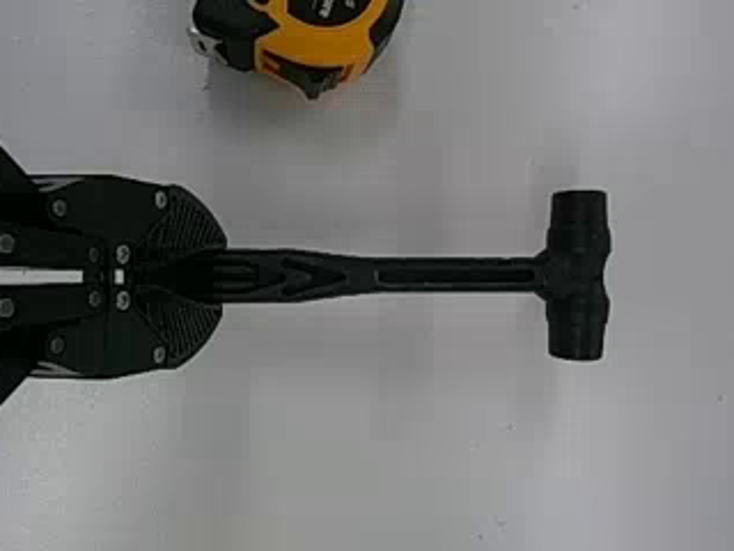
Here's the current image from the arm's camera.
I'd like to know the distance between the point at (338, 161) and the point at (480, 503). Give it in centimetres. 19.8 centimetres
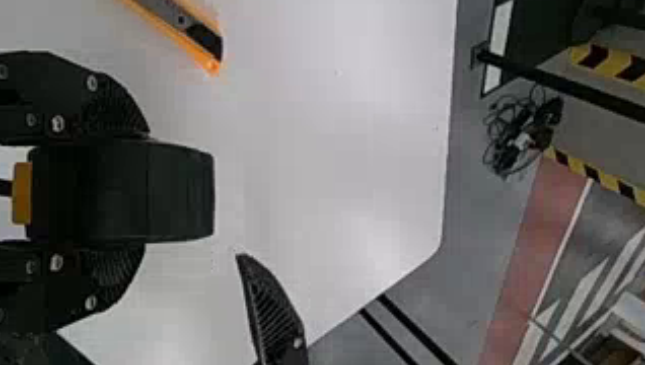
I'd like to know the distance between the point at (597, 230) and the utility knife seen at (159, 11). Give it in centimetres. 510.5 centimetres
